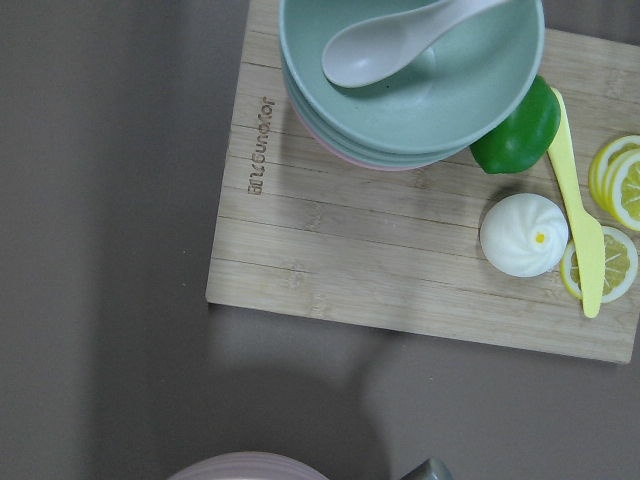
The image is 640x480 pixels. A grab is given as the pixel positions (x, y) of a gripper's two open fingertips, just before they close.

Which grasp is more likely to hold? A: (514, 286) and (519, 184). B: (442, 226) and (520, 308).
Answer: A

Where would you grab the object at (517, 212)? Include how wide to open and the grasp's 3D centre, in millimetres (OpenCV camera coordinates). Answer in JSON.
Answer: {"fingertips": [[509, 289], [521, 180]], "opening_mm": 80, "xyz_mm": [143, -2, 339]}

